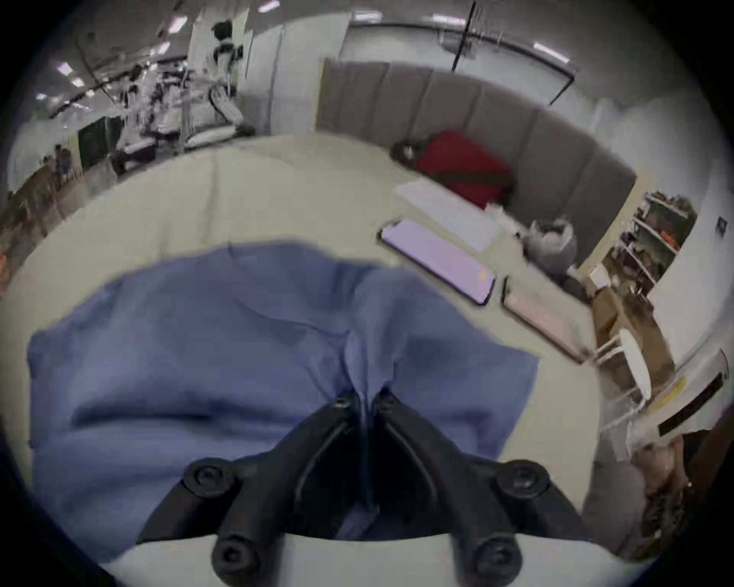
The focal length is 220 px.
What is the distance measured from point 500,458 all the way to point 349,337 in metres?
0.157

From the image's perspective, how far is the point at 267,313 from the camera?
0.158 metres

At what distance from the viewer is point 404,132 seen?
54.8cm

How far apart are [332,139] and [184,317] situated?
73.3 cm

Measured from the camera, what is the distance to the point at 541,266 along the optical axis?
0.320 metres

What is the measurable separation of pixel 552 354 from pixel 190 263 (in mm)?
422

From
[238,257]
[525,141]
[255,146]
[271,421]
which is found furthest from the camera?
[255,146]

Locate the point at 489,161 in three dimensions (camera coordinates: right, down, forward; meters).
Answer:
(0.276, -0.300, 0.381)

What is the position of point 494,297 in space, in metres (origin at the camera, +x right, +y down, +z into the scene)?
(0.157, 0.004, 0.240)

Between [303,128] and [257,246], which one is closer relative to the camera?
[257,246]

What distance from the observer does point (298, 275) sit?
18.4cm

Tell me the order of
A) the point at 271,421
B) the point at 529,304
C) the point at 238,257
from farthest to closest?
the point at 529,304
the point at 238,257
the point at 271,421

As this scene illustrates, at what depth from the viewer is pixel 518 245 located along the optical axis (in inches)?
14.33

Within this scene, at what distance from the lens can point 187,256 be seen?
177mm

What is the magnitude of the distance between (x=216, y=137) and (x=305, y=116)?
1.099m

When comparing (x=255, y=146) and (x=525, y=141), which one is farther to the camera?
(x=255, y=146)

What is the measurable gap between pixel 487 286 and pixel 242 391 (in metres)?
0.270

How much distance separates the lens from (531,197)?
424 millimetres

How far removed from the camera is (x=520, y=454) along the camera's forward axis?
0.379 feet

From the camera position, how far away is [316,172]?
0.382 metres

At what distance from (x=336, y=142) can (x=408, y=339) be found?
0.703 m

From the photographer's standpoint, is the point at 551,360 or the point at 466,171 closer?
the point at 551,360

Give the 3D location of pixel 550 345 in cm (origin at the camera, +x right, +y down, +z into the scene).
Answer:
(23.3, 6.6, 20.7)
